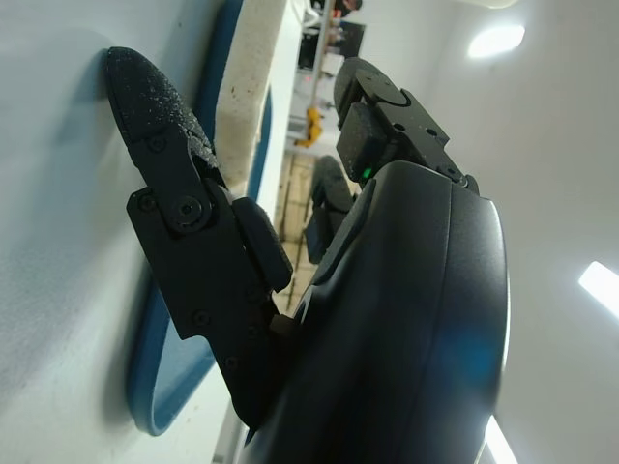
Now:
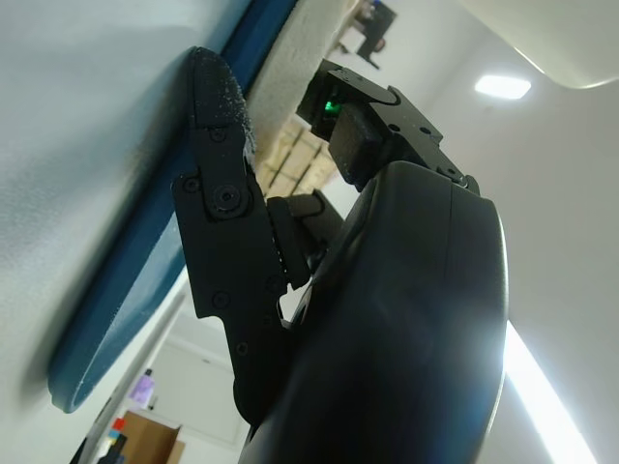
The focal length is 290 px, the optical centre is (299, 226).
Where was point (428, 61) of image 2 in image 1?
[412, 50]
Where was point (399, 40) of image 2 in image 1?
[377, 44]
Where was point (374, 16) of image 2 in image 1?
[345, 36]
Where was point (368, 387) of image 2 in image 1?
on the gripper
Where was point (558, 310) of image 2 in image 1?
out of view
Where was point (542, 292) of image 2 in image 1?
out of view
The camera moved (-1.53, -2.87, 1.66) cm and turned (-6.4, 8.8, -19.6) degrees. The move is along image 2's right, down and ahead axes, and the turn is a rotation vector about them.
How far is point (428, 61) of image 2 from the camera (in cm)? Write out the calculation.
In image 1: (412, 50)
Lens distortion: small
With the camera's turn undone = (412, 50) rotated by (6.4, -8.8, 19.6) degrees = (427, 58)
Disparity in y = 58 − 61 = -3 px, too small to triangulate
Depth by eye ≈ 347.3 cm
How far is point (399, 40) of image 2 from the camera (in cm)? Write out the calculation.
In image 1: (377, 44)
Lens distortion: small
With the camera's turn undone = (377, 44) rotated by (6.4, -8.8, 19.6) degrees = (398, 37)
Disparity in y = 37 − 40 = -3 px, too small to triangulate
Depth by eye ≈ 340.7 cm
